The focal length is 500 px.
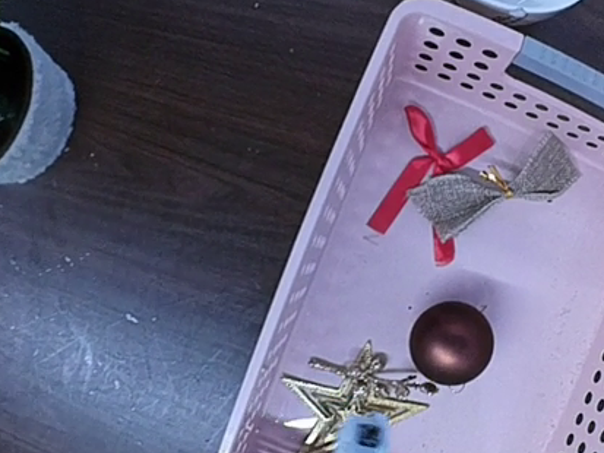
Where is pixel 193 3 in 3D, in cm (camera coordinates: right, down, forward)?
(-7.7, -15.3, 31.6)

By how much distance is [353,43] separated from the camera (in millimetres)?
307

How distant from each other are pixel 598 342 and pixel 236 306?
0.236 meters

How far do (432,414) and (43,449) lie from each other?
0.928 feet

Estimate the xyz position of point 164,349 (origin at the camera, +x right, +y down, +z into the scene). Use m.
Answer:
(-0.090, 0.079, 0.308)

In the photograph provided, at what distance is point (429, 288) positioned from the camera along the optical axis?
0.964 feet

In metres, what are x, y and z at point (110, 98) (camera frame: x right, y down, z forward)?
(-0.132, -0.087, 0.317)

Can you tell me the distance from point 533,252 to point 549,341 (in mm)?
60

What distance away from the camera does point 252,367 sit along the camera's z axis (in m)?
0.219

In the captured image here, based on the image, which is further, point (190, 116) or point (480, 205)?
point (190, 116)

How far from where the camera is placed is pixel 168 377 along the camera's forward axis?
0.307 meters

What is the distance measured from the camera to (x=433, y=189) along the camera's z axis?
0.950ft

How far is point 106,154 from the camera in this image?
316mm

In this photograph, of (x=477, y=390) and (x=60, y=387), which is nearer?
(x=477, y=390)

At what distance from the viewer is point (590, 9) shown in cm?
29.6

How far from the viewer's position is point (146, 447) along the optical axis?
1.006 feet

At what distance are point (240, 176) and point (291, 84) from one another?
0.219 feet

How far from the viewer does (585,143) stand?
271 mm

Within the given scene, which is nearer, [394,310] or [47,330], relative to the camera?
[394,310]

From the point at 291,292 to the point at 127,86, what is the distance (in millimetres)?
192

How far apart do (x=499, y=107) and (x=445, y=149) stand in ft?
0.143
